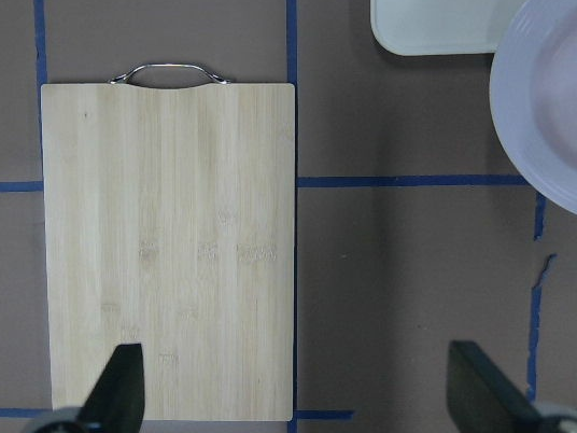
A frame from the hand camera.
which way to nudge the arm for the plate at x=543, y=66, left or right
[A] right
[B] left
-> A
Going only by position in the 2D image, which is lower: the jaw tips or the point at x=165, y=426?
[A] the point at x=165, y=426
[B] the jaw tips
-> A
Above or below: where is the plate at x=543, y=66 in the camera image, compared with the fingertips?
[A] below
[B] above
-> B
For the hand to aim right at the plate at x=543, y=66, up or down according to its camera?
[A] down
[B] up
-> B
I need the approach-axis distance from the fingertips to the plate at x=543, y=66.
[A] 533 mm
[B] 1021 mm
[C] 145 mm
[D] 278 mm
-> D
